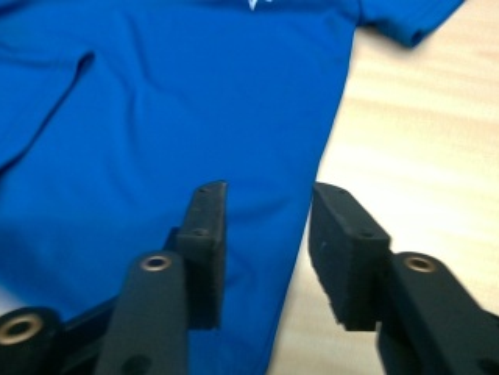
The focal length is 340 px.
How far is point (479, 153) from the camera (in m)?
0.188
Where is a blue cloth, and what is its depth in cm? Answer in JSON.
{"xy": [113, 103], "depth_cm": 22.2}
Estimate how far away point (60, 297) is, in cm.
15.7
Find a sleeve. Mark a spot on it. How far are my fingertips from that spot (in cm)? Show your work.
Where the fingertips would meet: at (266, 207), depth ≈ 11.2 cm
Sleeve: at (406, 19), depth ≈ 24.4 cm
Forward = object depth - fingertip depth = 24.4 - 11.2 = 13.2 cm
Right of the fingertips ≈ 11.2 cm
Down from the fingertips ≈ -12.8 cm
Total distance = sqrt(forward^2 + right^2 + down^2) = sqrt(13.2^2 + 11.2^2 + (-12.8)^2) = 21.5 cm
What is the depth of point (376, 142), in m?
0.196
